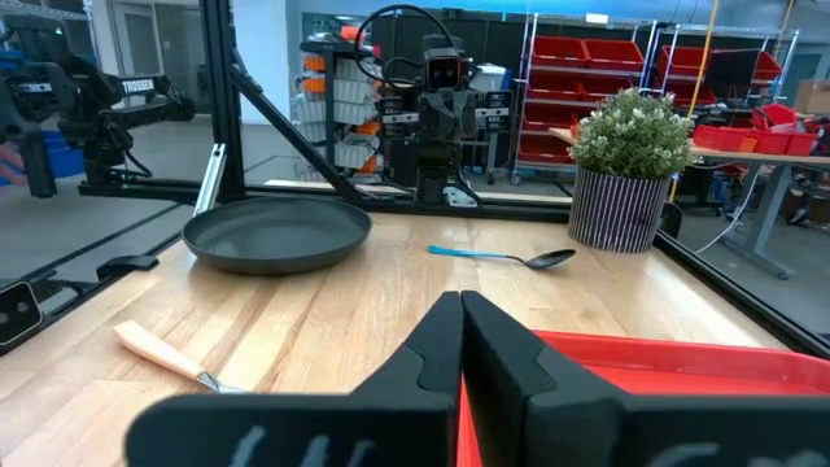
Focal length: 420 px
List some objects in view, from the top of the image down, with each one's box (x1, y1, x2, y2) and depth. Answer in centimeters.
1. black monitor: [3, 16, 71, 64], 57.6 cm
2. red storage bin: [532, 36, 589, 67], 314.8 cm
3. red storage bin: [584, 39, 643, 71], 311.1 cm
4. red storage bin: [658, 45, 703, 77], 309.0 cm
5. black monitor: [706, 49, 760, 87], 279.7 cm
6. red storage bin: [753, 52, 782, 80], 295.5 cm
7. red storage bin: [528, 73, 584, 101], 319.1 cm
8. red storage bin: [581, 78, 633, 101], 316.6 cm
9. red storage bin: [665, 83, 717, 106], 312.3 cm
10. potted plant: [568, 88, 694, 253], 54.4 cm
11. red storage bin: [694, 125, 756, 152], 199.8 cm
12. red storage bin: [750, 130, 792, 154], 195.6 cm
13. red storage bin: [785, 134, 817, 156], 193.8 cm
14. red storage bin: [517, 135, 573, 163], 336.0 cm
15. black frying pan: [183, 197, 372, 275], 57.9 cm
16. spoon with blue handle: [428, 245, 576, 270], 53.2 cm
17. fork with wooden handle: [113, 320, 248, 394], 35.2 cm
18. red plastic tray: [456, 332, 830, 467], 35.8 cm

